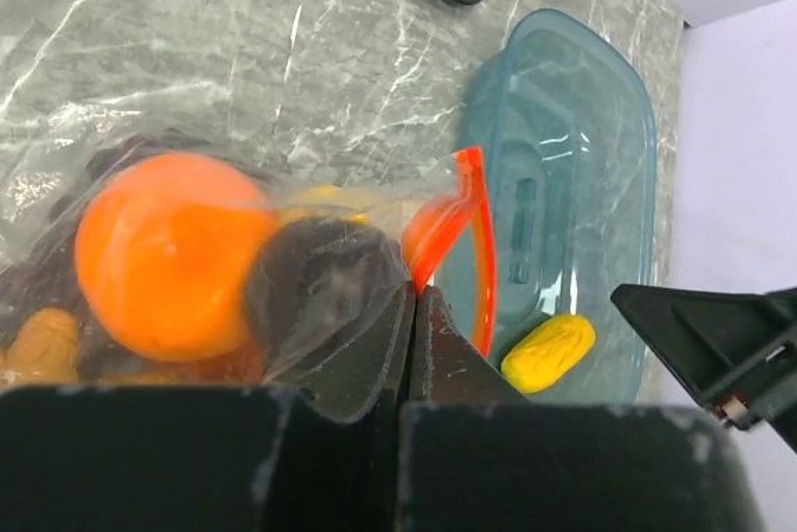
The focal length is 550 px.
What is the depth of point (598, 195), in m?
0.645
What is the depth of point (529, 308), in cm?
54.9
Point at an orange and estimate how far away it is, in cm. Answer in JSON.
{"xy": [171, 236], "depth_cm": 22.1}
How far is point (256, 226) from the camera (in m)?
0.235
